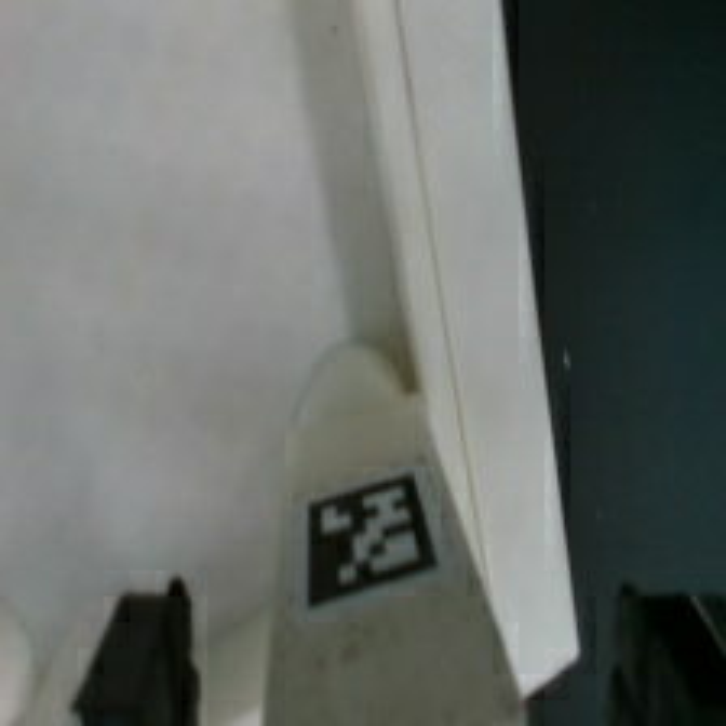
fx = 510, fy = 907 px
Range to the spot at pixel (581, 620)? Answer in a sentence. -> That's 6.7 inches.
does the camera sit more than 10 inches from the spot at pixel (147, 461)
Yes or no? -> No.
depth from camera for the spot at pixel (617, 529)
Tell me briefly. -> 6.5 inches.
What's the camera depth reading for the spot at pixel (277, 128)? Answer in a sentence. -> The spot at pixel (277, 128) sits about 5.2 inches away.
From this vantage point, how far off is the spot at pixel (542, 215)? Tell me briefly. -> Around 5.8 inches.
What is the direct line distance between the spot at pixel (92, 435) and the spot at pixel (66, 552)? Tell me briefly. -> About 0.9 inches.
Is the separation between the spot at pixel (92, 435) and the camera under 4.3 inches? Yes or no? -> No.
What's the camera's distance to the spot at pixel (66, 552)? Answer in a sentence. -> The depth is 5.7 inches.
